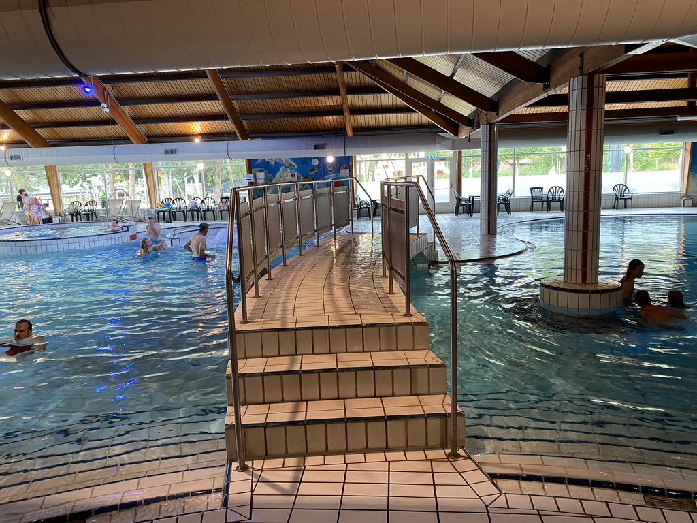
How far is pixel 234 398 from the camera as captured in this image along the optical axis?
271 cm

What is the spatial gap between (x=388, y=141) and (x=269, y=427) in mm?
14863

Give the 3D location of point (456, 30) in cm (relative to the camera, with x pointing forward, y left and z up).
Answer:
(364, -77, 165)

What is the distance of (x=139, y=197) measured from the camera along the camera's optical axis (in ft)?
77.8

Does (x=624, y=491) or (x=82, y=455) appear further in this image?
(x=82, y=455)

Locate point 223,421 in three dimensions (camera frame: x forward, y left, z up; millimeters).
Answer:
(3617, 889, -1140)

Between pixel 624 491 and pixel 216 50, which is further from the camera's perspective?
pixel 216 50

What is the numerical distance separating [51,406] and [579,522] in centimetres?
383

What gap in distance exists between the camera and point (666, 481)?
2.61 metres

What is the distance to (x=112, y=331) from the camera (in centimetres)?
597

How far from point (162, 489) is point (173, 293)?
5.57 metres

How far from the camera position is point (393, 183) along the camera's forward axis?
14.7 feet

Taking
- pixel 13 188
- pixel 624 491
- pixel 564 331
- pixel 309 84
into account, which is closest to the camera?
pixel 624 491

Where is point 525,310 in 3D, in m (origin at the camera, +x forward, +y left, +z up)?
(6.41, -2.24, -0.61)

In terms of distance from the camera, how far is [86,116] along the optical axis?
18.5 m

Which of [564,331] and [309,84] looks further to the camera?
[309,84]

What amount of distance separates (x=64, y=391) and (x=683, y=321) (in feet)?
20.9

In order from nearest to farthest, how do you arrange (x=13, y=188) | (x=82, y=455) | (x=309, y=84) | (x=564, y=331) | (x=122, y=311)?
(x=82, y=455) < (x=564, y=331) < (x=122, y=311) < (x=309, y=84) < (x=13, y=188)

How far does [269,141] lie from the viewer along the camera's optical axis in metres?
17.0

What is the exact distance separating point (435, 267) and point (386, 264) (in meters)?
4.22

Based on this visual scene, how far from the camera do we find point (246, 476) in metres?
2.66

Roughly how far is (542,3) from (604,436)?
9.50ft

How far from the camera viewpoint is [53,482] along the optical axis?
2.89 metres
